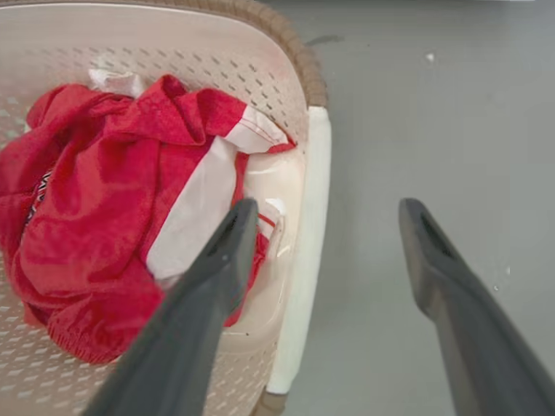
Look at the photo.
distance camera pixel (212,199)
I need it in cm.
Somewhere near 30.6 cm.
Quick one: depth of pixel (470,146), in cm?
30.0 cm from the camera.
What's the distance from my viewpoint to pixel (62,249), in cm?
Around 28.8 cm.
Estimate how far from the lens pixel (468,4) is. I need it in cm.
Pixel (468,4) sits about 31.7 cm away.
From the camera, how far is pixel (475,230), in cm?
About 28.9 cm from the camera.
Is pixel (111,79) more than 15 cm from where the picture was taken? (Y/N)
Y
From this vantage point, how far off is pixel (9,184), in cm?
About 31.3 cm.
